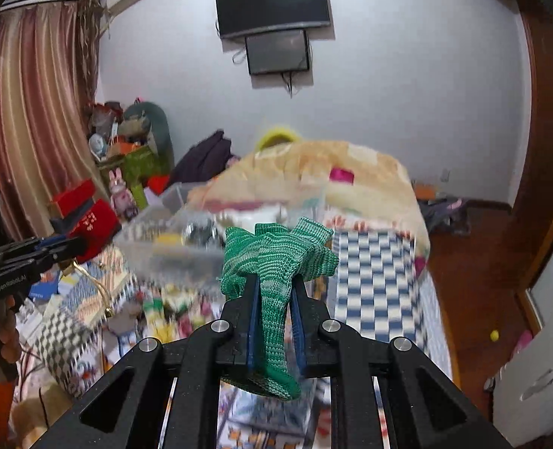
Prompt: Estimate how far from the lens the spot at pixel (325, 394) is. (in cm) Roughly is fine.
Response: About 16 cm.

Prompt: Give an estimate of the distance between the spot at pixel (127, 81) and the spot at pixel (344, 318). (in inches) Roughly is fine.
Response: About 90 in.

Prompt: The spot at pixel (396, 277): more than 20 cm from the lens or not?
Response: Yes.

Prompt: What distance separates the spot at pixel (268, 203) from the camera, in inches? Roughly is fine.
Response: About 14 in.

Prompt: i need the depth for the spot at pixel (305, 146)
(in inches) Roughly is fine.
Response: About 34 in.

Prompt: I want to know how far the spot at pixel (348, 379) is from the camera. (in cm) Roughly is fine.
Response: About 5 cm.

